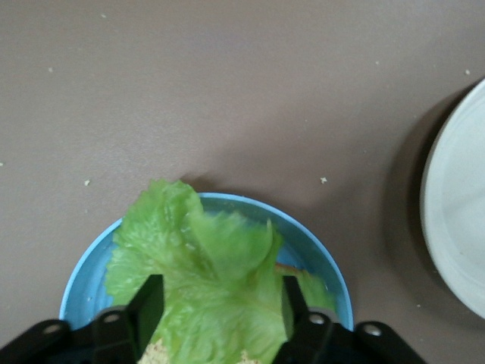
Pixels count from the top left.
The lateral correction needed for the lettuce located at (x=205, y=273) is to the left.
